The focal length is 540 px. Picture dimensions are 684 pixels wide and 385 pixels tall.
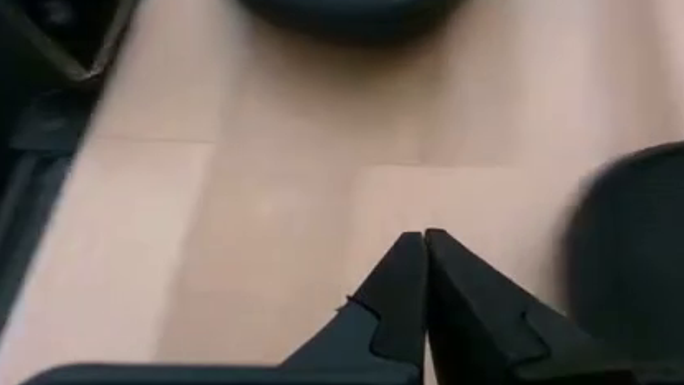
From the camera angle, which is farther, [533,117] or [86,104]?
[86,104]

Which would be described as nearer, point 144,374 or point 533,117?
point 144,374

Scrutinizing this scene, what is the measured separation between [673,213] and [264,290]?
0.348 ft

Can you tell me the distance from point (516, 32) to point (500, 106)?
3.0 cm

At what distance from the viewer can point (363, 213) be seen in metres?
0.153

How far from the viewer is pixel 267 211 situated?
15.9cm

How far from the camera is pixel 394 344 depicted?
0.062m

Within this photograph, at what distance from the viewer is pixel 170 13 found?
20.0cm

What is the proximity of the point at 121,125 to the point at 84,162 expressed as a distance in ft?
0.053

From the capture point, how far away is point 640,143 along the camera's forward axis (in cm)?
14.8

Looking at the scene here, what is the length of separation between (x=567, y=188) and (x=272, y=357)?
92 millimetres

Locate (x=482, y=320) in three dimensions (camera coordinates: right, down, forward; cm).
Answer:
(1.8, 1.6, 6.7)

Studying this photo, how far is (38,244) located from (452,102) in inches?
5.25

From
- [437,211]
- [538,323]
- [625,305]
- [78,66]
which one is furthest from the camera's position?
[78,66]

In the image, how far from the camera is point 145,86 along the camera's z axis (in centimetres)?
18.6

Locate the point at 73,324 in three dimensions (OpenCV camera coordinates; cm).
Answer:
(-7.4, 3.7, 15.3)

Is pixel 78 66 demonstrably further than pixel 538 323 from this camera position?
Yes

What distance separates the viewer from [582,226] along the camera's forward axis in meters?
0.130

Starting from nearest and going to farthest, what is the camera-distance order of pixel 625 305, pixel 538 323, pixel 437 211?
pixel 538 323 → pixel 625 305 → pixel 437 211

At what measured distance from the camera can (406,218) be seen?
0.151 m

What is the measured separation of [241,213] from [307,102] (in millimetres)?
42

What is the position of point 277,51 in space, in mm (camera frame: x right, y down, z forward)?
(-22, -49, 184)

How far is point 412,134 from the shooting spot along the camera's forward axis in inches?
6.36
